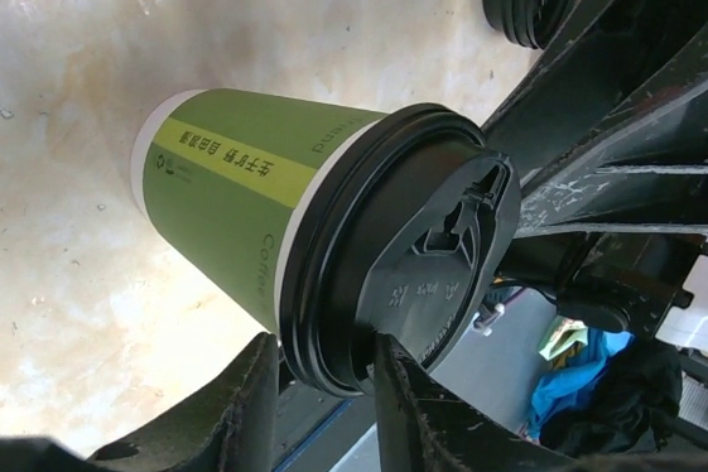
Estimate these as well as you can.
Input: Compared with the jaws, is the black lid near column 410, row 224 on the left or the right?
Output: Should be right.
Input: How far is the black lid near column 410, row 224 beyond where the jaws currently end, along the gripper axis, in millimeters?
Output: 11 millimeters ahead.
